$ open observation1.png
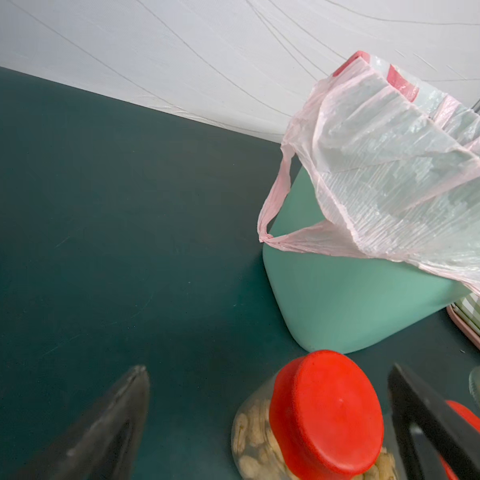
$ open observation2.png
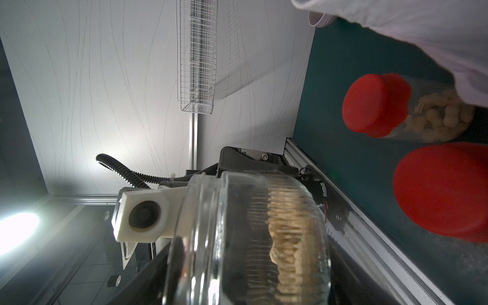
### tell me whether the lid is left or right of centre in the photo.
right

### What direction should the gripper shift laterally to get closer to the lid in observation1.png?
right

